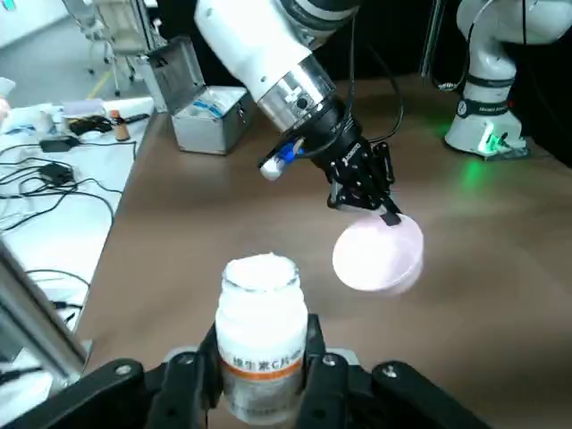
[request] What depth would a depth sensor at the camera report for the vitamin box near (261, 335)?
[reply] 11.1 cm
[request] Is the separation between the point at (381, 86) and the camera under 200 cm? (Y/N)
[reply] Y
[request] Estimate the camera's range to the point at (23, 168).
[reply] 101.5 cm
[request] In this picture, how far from the camera is the point at (158, 317)?
[reply] 60.1 cm
